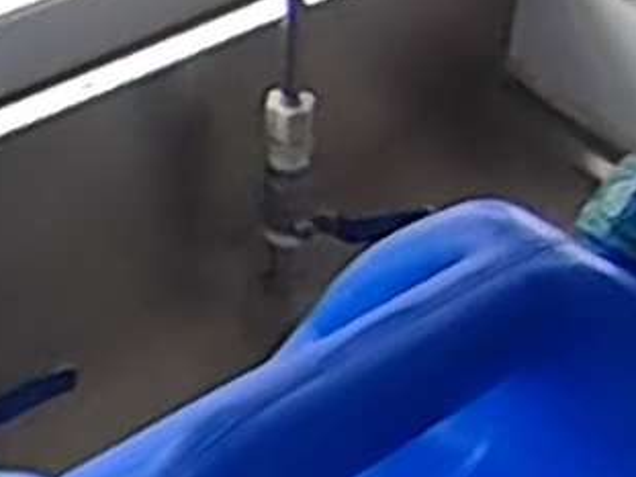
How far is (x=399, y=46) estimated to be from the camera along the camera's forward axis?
116.2 cm

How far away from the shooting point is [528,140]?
3.714 feet

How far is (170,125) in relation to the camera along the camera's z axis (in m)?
1.051

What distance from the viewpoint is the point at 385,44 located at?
116.7 centimetres

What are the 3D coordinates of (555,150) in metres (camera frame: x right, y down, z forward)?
(0.163, -0.060, 1.122)

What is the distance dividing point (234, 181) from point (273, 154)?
0.151ft

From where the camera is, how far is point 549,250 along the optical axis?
0.382m

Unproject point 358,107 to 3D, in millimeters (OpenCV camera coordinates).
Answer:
(30, -96, 1203)

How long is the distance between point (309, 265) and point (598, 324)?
0.593m

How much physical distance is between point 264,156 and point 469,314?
1.898ft

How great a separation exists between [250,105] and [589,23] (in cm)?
27.4

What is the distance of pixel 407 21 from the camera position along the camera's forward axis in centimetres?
115.1

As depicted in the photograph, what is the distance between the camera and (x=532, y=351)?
1.244 feet

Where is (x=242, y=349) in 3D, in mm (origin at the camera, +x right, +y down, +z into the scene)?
(-47, 68, 1015)

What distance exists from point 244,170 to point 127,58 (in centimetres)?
10.5

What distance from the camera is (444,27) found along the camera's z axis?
1.137 metres

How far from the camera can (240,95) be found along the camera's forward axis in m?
0.929

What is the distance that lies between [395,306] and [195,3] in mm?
560
